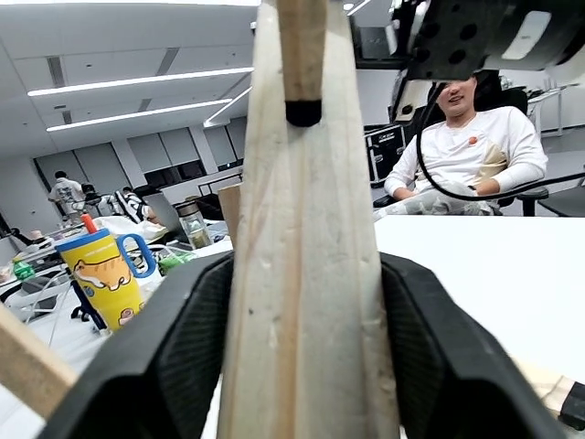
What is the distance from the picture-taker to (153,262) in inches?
23.35

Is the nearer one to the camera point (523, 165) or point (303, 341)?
point (303, 341)

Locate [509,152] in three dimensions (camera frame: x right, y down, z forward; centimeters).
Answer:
(87.1, -36.1, 114.7)

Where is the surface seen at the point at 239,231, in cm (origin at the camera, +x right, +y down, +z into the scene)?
(-1.8, -0.2, 8.2)

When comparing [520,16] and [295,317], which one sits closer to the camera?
[295,317]

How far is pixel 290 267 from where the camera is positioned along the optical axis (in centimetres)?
7.5

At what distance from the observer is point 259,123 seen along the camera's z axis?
95 mm

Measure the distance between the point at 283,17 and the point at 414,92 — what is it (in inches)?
5.45

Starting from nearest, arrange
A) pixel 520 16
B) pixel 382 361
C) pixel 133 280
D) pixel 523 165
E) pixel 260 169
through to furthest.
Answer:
1. pixel 382 361
2. pixel 260 169
3. pixel 520 16
4. pixel 133 280
5. pixel 523 165

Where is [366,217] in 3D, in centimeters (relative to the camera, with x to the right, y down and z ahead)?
(2.0, -0.7, 8.1)

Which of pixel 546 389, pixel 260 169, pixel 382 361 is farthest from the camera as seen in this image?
pixel 546 389

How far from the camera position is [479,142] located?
121.7 cm

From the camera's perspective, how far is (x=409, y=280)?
6.7cm

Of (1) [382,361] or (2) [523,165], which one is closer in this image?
(1) [382,361]

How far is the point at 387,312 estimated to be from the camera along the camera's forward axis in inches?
2.83

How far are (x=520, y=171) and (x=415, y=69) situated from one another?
3.990 feet

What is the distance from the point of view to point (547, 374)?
0.224 meters

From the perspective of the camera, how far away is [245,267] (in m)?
0.076

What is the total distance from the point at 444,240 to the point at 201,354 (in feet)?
1.829

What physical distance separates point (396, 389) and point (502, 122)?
1.487 meters

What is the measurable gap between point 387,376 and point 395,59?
16.9 centimetres

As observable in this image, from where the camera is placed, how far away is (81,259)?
0.478 m

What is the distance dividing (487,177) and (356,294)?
1393mm
